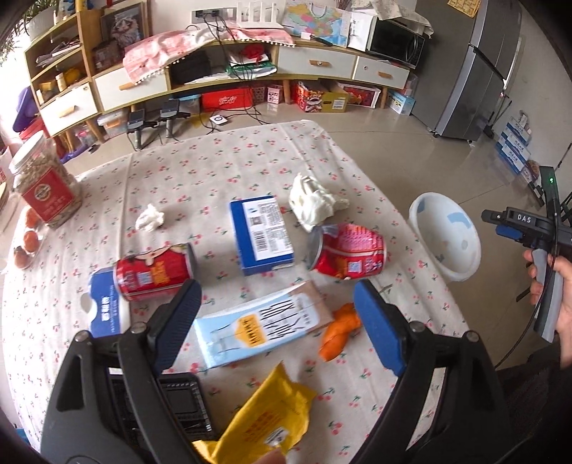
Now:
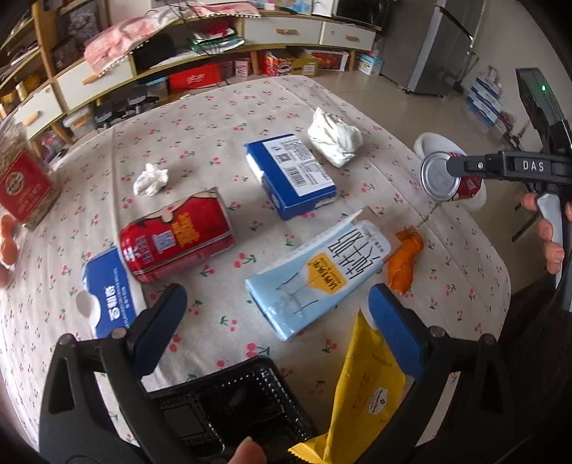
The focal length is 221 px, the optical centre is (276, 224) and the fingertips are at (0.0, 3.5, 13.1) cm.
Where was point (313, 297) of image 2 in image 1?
[236, 345]
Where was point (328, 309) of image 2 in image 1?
[245, 357]
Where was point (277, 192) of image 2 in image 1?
[240, 253]
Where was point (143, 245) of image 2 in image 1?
[130, 277]
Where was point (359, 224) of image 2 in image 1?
[295, 296]
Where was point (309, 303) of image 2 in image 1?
[232, 348]
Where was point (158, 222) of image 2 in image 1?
[143, 264]
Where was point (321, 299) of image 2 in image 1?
[241, 348]
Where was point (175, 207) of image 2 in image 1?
[156, 254]
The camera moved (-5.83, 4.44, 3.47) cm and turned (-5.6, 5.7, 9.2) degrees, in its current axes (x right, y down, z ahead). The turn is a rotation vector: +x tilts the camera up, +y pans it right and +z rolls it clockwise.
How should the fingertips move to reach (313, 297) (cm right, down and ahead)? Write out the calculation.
Same point in image 1: (236, 345)
Lens distortion: significant, but it mostly cancels in the depth
Corrected for the turn = (236, 345) rotated by (5.6, -5.7, -9.2) degrees = (233, 327)
Parallax in x = 233 - 313 = -80 px
Pixels from centre = 233 - 276 = -43 px
Depth = (focal length * move right - pixels from centre * move ahead) / parallax = (221 * (-5.83) - (-43) * 3.47) / (-80) = (-1288.43 - (-149.21)) / (-80) = -1139.22 / (-80) = 14.2 cm
Right of the camera ~ 2.5 cm
Down from the camera ~ 4.9 cm
Offset = (right, down, depth) - fingertips = (2.5, 4.9, 14.2) - (0.0, 3.5, 13.1) = (2.5, 1.4, 1.1) cm
Between the fingers? maybe
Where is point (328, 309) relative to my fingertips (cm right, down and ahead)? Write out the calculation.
Same point in image 1: (245, 357)
Lens distortion: significant, but it mostly cancels in the depth
Corrected for the turn = (245, 357) rotated by (5.6, -5.7, -9.2) degrees = (244, 336)
Parallax in x = 244 - 328 = -84 px
Pixels from centre = 244 - 276 = -32 px
Depth = (focal length * move right - pixels from centre * move ahead) / parallax = (221 * (-5.83) - (-32) * 3.47) / (-84) = (-1288.43 - (-111.04)) / (-84) = -1177.39 / (-84) = 14.0 cm
Right of the camera ~ 3.6 cm
Down from the camera ~ 5.8 cm
Offset = (right, down, depth) - fingertips = (3.6, 5.8, 14.0) - (0.0, 3.5, 13.1) = (3.6, 2.3, 0.9) cm
Between the fingers? no
